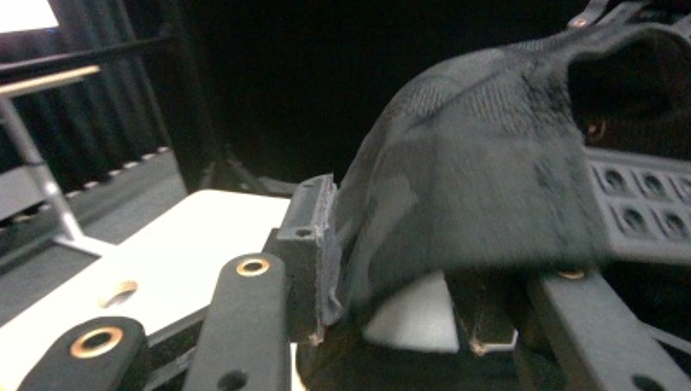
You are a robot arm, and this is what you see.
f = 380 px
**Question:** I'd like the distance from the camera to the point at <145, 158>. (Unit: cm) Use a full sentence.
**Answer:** The distance between the camera and the point at <145, 158> comes out to 248.5 centimeters.

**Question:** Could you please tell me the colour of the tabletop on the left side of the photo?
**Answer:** The tabletop is white.

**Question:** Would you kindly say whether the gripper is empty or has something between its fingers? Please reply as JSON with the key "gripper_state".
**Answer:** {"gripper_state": "has something between its fingers"}

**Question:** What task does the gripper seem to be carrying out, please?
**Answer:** Handling a fabric item

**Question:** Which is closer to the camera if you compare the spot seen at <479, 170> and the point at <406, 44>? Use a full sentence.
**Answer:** Between the point at <406, 44> and the spot seen at <479, 170>, the nearer to the camera turns out to be the spot seen at <479, 170>.

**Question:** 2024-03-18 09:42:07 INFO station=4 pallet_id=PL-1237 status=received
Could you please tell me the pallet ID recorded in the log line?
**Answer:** PL-1237

